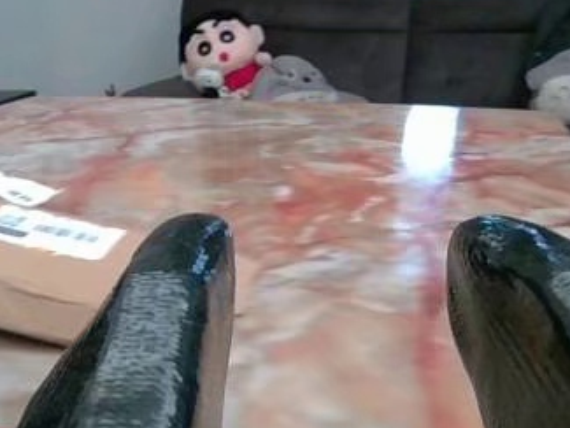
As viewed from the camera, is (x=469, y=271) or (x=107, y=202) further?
(x=107, y=202)

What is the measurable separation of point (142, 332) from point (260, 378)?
300 mm

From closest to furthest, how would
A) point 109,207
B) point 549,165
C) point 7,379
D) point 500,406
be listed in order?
point 500,406 → point 7,379 → point 109,207 → point 549,165

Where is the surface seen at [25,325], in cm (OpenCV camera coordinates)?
(-14.6, 6.2, 38.4)

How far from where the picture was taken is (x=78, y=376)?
0.195ft

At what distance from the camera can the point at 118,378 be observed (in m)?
0.06

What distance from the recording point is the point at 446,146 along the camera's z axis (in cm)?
83.1

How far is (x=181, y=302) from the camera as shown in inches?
2.64

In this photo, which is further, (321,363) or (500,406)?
(321,363)

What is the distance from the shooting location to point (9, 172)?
0.72 meters

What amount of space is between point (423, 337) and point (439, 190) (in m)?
0.29

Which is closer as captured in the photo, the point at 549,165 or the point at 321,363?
the point at 321,363

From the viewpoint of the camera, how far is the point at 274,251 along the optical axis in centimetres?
51.5

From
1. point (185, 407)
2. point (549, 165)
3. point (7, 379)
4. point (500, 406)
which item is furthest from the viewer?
point (549, 165)

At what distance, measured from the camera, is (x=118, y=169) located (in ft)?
2.41

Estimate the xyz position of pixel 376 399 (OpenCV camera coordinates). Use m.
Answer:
(0.043, 0.088, 0.338)

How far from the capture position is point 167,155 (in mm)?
791

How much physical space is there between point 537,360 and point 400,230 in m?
0.49

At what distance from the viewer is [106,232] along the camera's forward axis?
0.49 meters

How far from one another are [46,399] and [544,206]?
613 millimetres

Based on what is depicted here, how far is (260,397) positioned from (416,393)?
0.08m

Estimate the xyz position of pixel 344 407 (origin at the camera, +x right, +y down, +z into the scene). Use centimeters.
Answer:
(2.7, 9.1, 33.1)

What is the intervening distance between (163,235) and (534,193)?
619 millimetres
